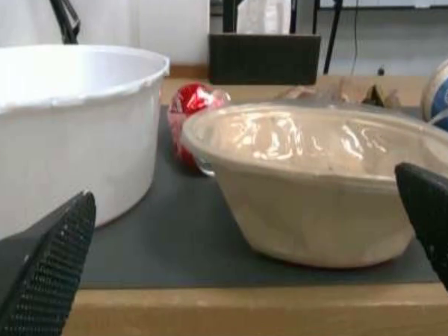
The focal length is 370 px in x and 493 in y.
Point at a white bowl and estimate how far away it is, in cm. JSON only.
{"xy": [306, 173], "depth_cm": 20.6}
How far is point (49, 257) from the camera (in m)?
0.09
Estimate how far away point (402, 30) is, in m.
2.92
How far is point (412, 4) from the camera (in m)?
2.62
